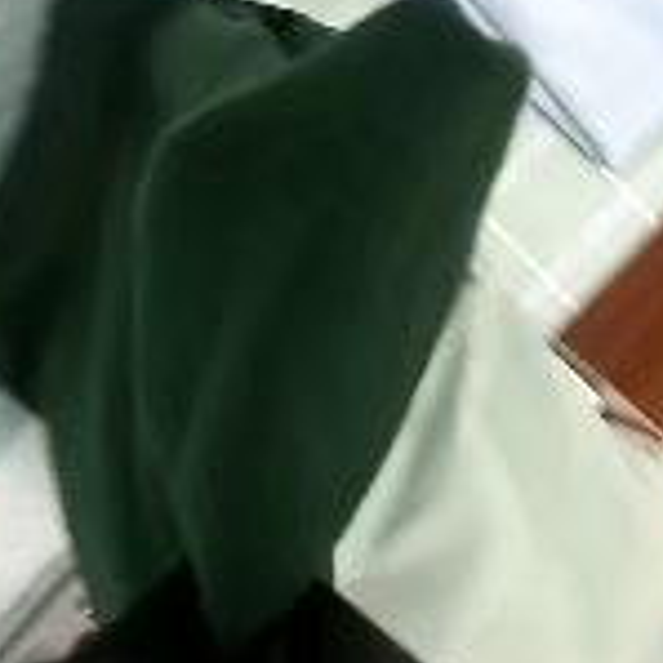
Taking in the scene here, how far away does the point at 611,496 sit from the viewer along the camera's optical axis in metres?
0.557

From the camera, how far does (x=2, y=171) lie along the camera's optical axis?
411 millimetres

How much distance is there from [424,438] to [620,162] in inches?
6.36

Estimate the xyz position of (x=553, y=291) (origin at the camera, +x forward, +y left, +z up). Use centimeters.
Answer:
(51.2, -10.8, 1.9)

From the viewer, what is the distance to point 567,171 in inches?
19.73

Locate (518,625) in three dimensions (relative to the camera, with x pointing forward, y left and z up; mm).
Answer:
(550, -99, -157)

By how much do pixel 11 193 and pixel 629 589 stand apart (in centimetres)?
38.8

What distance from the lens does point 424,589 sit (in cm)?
52.9

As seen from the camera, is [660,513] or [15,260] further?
[660,513]

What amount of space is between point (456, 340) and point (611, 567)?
0.165 meters

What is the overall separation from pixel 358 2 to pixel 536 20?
85mm

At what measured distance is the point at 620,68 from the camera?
19.60 inches

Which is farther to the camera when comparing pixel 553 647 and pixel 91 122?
pixel 553 647

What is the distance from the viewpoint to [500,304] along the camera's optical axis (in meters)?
0.506

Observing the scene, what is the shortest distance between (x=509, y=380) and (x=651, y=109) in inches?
5.68

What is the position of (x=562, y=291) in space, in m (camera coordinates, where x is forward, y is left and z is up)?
(0.514, -0.112, 0.019)

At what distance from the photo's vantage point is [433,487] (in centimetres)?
51.8

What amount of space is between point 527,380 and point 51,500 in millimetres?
243

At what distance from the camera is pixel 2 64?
406mm

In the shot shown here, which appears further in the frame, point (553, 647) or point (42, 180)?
point (553, 647)

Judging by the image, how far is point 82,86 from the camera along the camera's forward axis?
401 millimetres
